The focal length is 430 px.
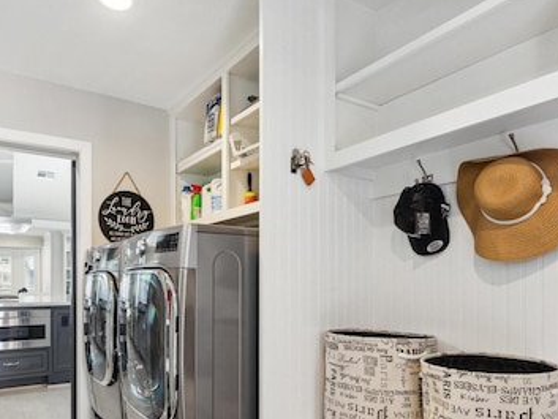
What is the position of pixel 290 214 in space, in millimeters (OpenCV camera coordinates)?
(36, 27, 1766)

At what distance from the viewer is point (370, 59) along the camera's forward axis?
222 centimetres

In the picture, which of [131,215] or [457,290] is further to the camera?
[131,215]

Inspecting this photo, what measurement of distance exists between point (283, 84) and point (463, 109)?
0.71 m

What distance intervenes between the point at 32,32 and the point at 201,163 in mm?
1220

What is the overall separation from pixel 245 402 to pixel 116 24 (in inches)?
77.9

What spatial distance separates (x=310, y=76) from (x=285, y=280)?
883 millimetres

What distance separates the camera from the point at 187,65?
270 centimetres

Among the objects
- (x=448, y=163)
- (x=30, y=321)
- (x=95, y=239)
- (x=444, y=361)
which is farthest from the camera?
(x=30, y=321)

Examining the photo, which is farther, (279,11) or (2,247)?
(2,247)

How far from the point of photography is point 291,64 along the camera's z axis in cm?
187

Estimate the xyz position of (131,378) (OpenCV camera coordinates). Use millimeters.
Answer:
(-685, 785, 1858)

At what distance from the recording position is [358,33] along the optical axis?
217cm

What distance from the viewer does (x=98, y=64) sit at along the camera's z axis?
264 cm

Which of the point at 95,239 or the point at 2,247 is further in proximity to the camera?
the point at 2,247

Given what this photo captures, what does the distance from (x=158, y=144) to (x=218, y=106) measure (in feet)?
2.50

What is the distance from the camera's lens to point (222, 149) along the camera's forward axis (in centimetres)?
254

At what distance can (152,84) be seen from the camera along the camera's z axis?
293cm

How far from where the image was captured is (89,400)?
104 inches

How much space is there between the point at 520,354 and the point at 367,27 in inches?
62.5

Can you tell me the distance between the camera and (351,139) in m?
2.02

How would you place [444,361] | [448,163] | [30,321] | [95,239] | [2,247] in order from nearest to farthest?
[444,361], [448,163], [95,239], [30,321], [2,247]

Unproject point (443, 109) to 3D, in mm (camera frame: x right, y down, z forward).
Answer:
(662, -397, 1891)
